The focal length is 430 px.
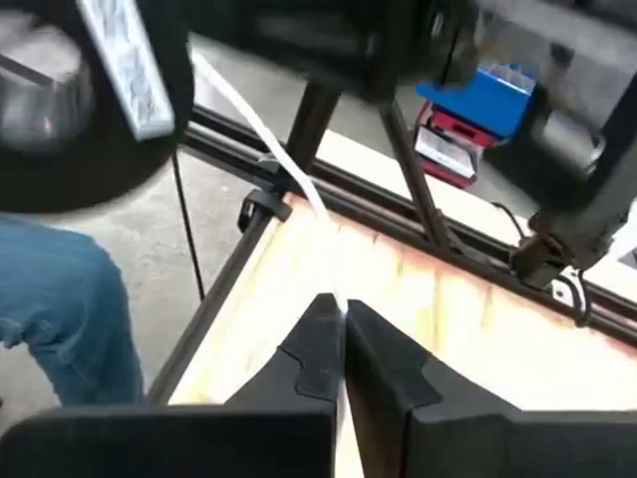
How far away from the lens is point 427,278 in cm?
57.1

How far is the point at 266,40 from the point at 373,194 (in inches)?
20.36

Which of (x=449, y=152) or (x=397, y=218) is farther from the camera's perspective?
(x=449, y=152)

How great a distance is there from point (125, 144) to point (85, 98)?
0.012 metres

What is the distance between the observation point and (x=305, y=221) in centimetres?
57.0

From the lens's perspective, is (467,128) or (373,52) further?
(467,128)

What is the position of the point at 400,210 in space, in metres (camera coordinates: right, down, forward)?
(0.116, -0.041, 0.623)

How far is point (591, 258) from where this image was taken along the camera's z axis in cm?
54.1

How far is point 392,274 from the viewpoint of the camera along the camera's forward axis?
55.6cm

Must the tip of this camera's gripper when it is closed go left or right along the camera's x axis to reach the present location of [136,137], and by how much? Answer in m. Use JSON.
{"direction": "left", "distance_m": 0.048}

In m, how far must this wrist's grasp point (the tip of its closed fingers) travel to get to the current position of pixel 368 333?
0.026

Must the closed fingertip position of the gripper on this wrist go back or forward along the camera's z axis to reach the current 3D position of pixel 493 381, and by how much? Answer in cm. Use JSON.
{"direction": "forward", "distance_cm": 38.6}

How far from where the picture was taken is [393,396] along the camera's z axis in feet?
0.216

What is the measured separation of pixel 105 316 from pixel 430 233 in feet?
1.426

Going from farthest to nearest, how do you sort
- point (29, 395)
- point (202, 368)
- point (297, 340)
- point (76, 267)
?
point (29, 395)
point (76, 267)
point (202, 368)
point (297, 340)

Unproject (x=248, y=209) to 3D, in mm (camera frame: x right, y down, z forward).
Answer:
(-92, -39, 563)

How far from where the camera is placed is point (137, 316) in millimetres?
1182

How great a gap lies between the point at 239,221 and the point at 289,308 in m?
0.162

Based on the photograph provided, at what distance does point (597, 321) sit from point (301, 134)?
47.7 cm

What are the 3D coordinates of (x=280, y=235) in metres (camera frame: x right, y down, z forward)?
(-0.048, -0.004, 0.538)

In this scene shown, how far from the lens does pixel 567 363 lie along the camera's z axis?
1.808 feet

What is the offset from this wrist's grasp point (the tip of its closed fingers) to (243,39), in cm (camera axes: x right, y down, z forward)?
(-2.6, -7.2, 0.4)

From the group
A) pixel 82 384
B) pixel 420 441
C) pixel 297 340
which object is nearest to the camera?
pixel 420 441

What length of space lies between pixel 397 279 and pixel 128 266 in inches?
39.02

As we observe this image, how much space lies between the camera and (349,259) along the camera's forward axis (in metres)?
0.548

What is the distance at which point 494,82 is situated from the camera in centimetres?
170.8

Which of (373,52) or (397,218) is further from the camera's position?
(397,218)
